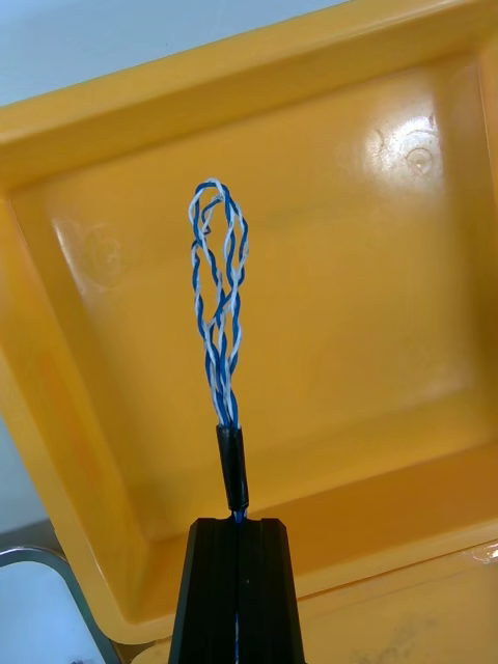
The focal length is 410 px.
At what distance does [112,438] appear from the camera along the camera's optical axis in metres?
0.291

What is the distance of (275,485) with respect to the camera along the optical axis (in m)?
0.308

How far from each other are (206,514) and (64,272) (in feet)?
0.665

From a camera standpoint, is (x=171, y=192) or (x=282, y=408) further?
(x=282, y=408)

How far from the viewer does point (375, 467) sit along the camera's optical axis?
31.0 centimetres

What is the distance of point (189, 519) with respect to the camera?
1.014ft

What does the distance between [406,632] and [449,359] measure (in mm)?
242

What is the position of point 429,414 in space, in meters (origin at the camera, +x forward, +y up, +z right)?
(0.303, -0.062, 0.140)

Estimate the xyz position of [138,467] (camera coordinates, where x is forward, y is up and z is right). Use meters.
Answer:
(0.297, -0.099, -0.074)

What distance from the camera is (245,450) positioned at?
0.300 m

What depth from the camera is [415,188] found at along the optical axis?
266 mm

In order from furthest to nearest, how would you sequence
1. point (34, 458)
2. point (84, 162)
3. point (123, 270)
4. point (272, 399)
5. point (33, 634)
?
1. point (33, 634)
2. point (272, 399)
3. point (123, 270)
4. point (84, 162)
5. point (34, 458)

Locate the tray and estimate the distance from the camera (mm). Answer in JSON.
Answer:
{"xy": [43, 607], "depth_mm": 318}

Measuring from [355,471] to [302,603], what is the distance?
0.321 feet

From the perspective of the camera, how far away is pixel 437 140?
0.260 m

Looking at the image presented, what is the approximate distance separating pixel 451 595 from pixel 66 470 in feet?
1.081

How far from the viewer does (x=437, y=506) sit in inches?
10.65

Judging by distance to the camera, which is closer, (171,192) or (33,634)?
(171,192)
